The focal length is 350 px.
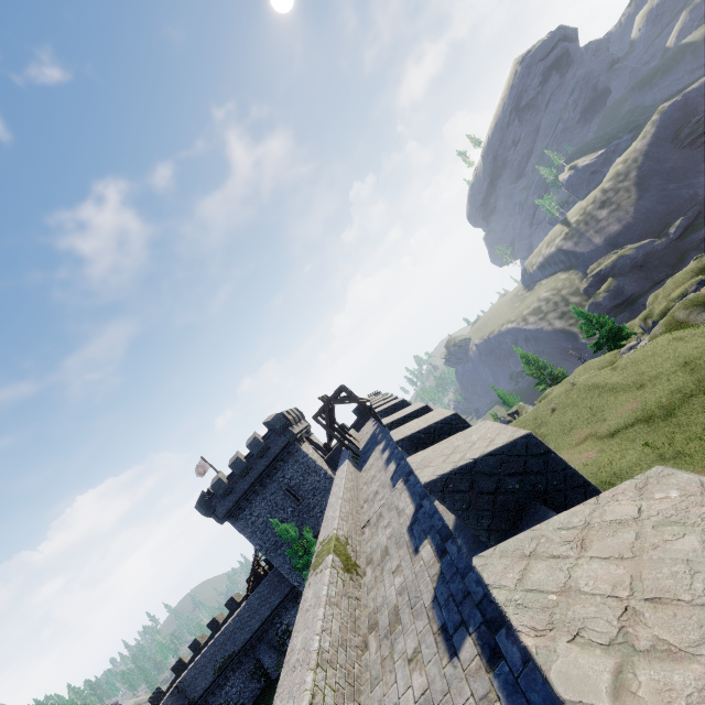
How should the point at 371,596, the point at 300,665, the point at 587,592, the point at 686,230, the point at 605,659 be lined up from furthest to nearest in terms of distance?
the point at 686,230 > the point at 371,596 > the point at 300,665 > the point at 587,592 > the point at 605,659

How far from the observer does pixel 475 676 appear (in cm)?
414

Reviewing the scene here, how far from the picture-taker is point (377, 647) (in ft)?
20.5

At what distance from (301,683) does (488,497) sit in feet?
13.9

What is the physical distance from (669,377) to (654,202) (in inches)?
3076

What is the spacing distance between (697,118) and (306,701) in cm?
11506

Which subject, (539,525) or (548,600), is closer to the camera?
(548,600)

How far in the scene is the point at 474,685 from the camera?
4.07 meters

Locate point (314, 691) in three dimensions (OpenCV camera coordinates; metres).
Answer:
(-0.54, 4.79, 4.98)

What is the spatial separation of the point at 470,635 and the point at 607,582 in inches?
165

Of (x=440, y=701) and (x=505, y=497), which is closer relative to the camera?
(x=505, y=497)

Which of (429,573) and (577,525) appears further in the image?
(429,573)

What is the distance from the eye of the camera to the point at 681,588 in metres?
1.35

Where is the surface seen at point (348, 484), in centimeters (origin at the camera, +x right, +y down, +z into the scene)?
(-17, 597, 1600)

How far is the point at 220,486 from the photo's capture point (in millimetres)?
33312

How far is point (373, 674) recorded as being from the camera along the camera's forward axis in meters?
5.72

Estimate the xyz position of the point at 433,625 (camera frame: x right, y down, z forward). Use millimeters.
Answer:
(1246, 4197, 5426)

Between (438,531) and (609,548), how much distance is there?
640cm

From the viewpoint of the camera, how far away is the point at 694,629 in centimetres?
120

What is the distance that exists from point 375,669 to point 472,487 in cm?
435

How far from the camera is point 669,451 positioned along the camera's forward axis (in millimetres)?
20391

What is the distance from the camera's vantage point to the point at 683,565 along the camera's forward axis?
1443mm

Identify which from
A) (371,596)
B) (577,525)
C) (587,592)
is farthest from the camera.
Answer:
(371,596)
